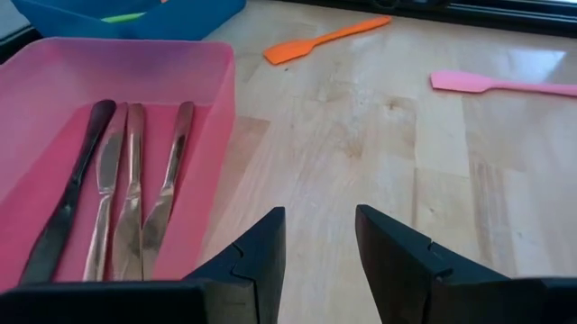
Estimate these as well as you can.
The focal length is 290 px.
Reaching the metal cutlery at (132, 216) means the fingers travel 13 cm to the left, 6 cm down and 10 cm forward.
